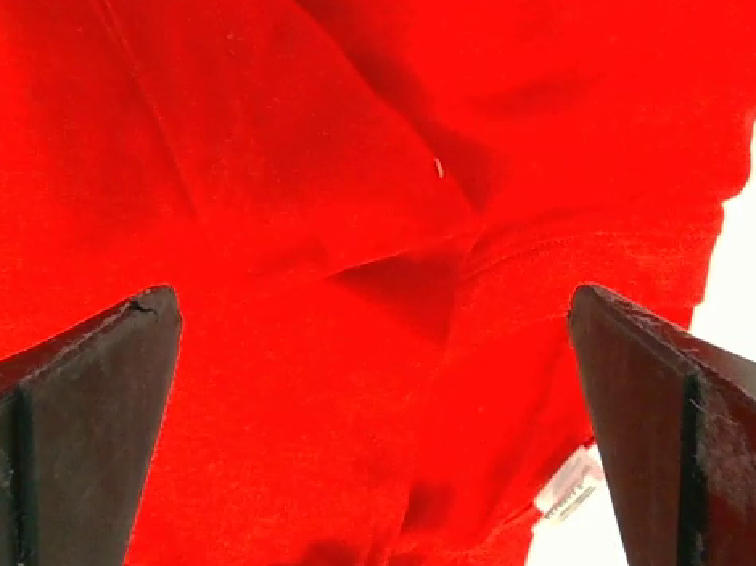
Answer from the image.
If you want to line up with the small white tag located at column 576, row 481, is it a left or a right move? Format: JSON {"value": "right"}
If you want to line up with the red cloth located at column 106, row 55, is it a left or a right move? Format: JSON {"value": "left"}
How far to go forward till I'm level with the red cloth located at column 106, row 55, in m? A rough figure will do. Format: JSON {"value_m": 0.05}
